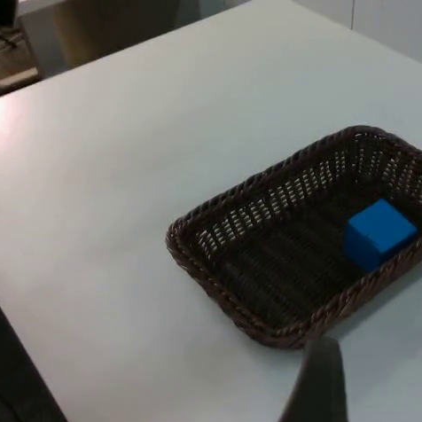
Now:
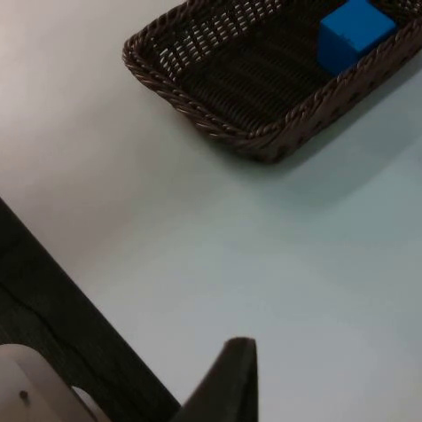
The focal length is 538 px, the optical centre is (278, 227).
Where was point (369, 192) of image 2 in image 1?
[387, 391]
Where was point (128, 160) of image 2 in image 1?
[157, 333]
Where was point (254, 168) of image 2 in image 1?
[277, 352]
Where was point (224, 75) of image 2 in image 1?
[256, 255]
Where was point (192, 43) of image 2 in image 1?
[229, 226]
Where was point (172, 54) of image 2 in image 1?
[210, 235]
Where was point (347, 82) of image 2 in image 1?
[370, 285]
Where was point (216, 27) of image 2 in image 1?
[252, 211]
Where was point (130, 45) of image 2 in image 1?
[174, 228]
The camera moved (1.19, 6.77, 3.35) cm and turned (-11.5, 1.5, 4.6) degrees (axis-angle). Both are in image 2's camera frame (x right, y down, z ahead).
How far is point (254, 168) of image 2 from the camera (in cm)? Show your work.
Same point in image 1: (277, 352)
Lens distortion: small
Without the rotation = (277, 352) rotated by (11.5, -1.5, -4.6) degrees = (269, 242)
Parallax in y = 242 - 168 = 74 px
Pixels from centre = 242 - 227 = 15 px
Depth = (focal length · move down - pixels from centre · move ahead) / parallax = (538 · 6.77 - 15 · 3.35) / 74 = (3642.26 - 50.25) / 74 = 3592.01 / 74 = 48.5 cm
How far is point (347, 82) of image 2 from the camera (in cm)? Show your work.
Same point in image 1: (370, 285)
Lens distortion: small
Without the rotation = (370, 285) rotated by (11.5, -1.5, -4.6) degrees = (356, 170)
Parallax in y = 170 - 82 = 88 px
Pixels from centre = 170 - 227 = -57 px
Depth = (focal length · move down - pixels from centre · move ahead) / parallax = (538 · 6.77 - (-57) · 3.35) / 88 = (3642.26 - (-190.95)) / 88 = 3833.21 / 88 = 43.6 cm
